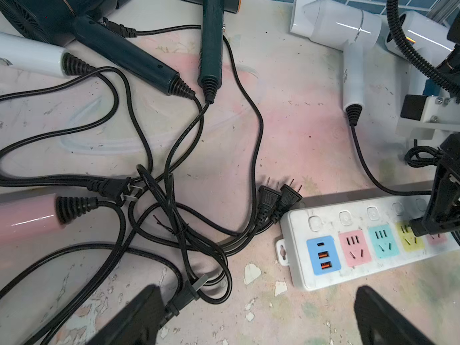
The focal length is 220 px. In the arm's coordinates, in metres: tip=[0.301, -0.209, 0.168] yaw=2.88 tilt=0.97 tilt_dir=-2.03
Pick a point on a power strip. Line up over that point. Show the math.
Power strip: at (343, 241)
Where the gripper would land: (217, 284)
Error right in the image ≈ 0.133 m
Error up in the image ≈ 0.039 m
Image right, in the arm's axes = (cos(yaw), sin(yaw)) = (cos(2.88), sin(2.88)) = (-0.966, 0.259)
Image up, in the arm's axes = (-sin(yaw), cos(yaw)) = (-0.259, -0.966)
Move = error right × image right + error up × image up = 0.133 × (-0.966, 0.259) + 0.039 × (-0.259, -0.966) = (-0.139, -0.003) m
Target = tip + move = (0.301, -0.209) + (-0.139, -0.003) = (0.162, -0.212) m
Length of the move = √((-0.139)² + (-0.003)²) = 0.139 m
Lined up before the move (within 0.02 m)? 0.139 ≥ 0.02, so no
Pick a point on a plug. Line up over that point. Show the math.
Plug: at (114, 189)
Where the gripper would land: (217, 284)
Error right in the image ≈ -0.109 m
Error up in the image ≈ 0.079 m
Image right, in the arm's axes = (cos(yaw), sin(yaw)) = (cos(2.88), sin(2.88)) = (-0.966, 0.259)
Image up, in the arm's axes = (-sin(yaw), cos(yaw)) = (-0.259, -0.966)
Move = error right × image right + error up × image up = -0.109 × (-0.966, 0.259) + 0.079 × (-0.259, -0.966) = (0.085, -0.105) m
Target = tip + move = (0.301, -0.209) + (0.085, -0.105) = (0.386, -0.314) m
Length of the move = √(0.085² + (-0.105)²) = 0.135 m
Lined up before the move (within 0.02 m)? 0.135 ≥ 0.02, so no
